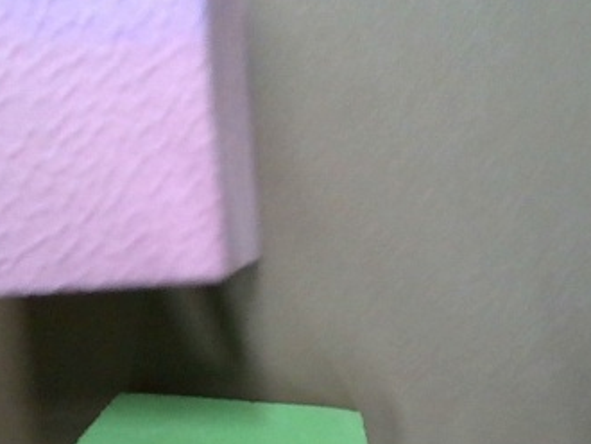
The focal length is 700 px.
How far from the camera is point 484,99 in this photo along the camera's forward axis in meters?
0.164

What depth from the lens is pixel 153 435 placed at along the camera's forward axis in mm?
137

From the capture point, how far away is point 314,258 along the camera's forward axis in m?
0.166

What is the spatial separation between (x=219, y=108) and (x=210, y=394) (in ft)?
0.256

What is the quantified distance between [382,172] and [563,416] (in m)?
0.073

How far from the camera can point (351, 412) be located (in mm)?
163

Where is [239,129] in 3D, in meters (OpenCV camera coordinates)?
(-0.011, -0.018, 0.142)

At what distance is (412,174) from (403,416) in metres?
0.058

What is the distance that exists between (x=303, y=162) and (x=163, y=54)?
6.2cm

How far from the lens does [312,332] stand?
0.166m

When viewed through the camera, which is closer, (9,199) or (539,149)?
(9,199)

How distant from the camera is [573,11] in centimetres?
16.4

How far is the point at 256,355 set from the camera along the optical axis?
16.6 centimetres

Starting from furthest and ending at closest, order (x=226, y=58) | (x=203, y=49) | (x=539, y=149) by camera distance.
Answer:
1. (x=539, y=149)
2. (x=226, y=58)
3. (x=203, y=49)

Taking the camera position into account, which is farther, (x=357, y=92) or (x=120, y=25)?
(x=357, y=92)

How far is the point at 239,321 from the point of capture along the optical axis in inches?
6.53

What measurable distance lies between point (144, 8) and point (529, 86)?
3.71 inches

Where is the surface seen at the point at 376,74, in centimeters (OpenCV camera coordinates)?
(1.9, -3.3, 16.5)

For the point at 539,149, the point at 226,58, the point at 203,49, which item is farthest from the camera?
the point at 539,149

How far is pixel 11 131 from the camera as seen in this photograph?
11.0cm

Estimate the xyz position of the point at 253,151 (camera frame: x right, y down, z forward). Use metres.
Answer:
(-0.010, -0.016, 0.166)

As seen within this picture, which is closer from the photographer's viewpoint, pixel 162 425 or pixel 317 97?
pixel 162 425
